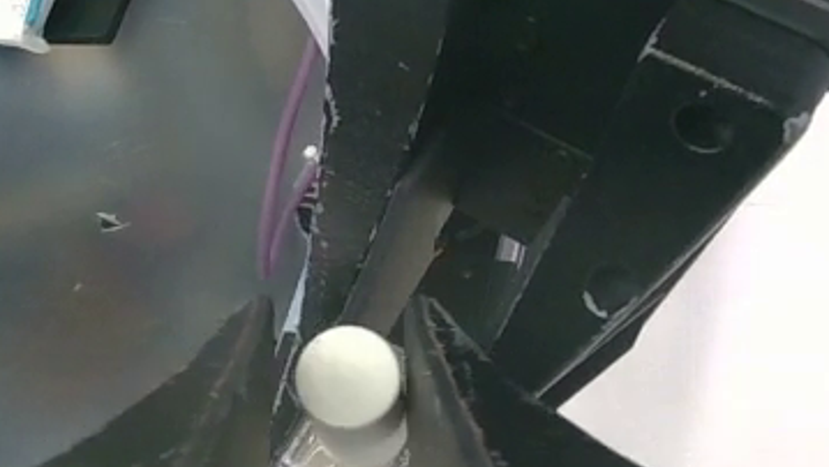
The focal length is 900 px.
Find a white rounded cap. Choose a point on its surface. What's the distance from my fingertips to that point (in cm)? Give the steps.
Where the fingertips would meet: at (338, 324), depth ≈ 14.9 cm
White rounded cap: at (347, 377), depth ≈ 13.2 cm
Ahead = object depth − fingertip depth = 13.2 − 14.9 = -1.7 cm
Right of the fingertips ≈ 0.1 cm
Down from the fingertips ≈ 0.6 cm
Total distance = √(ahead² + right² + down²) = √((-1.7)² + 0.1² + 0.6²) = 1.8 cm
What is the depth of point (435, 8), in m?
0.13
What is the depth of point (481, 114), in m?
0.16
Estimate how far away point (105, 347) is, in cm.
56.7
